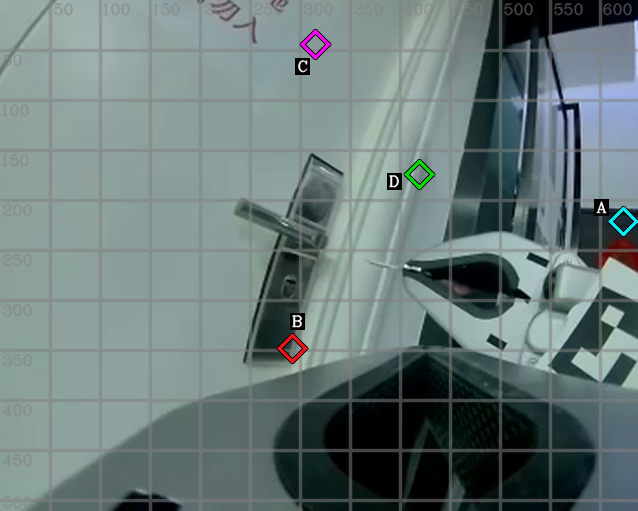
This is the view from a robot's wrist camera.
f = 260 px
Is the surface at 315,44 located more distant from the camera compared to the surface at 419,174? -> no
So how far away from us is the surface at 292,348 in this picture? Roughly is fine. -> 444 millimeters
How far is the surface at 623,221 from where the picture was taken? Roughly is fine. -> 1562 millimeters
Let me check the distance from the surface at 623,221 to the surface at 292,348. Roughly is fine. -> 3464 millimeters
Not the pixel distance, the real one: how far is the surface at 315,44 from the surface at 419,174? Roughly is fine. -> 321 millimeters
